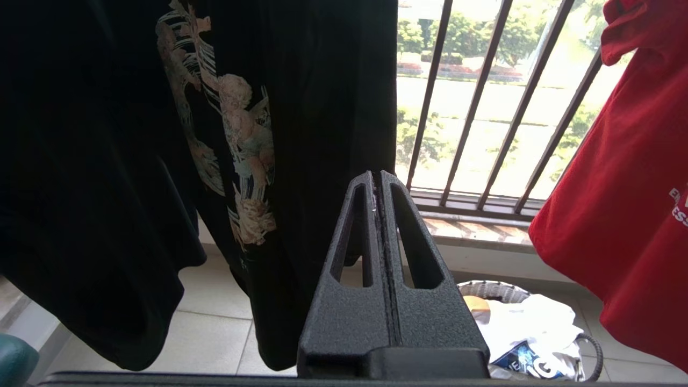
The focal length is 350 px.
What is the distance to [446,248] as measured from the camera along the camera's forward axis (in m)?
1.016

